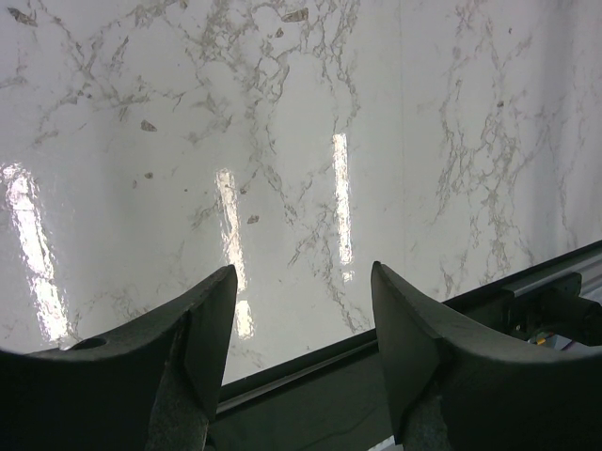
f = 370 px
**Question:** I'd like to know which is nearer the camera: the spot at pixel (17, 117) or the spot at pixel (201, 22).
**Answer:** the spot at pixel (17, 117)

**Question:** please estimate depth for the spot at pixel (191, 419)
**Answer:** 9 centimetres

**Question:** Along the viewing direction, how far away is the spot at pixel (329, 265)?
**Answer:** 35 centimetres

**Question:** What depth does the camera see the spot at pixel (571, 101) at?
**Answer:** 52 centimetres

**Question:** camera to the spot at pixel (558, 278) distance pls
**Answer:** 56 centimetres

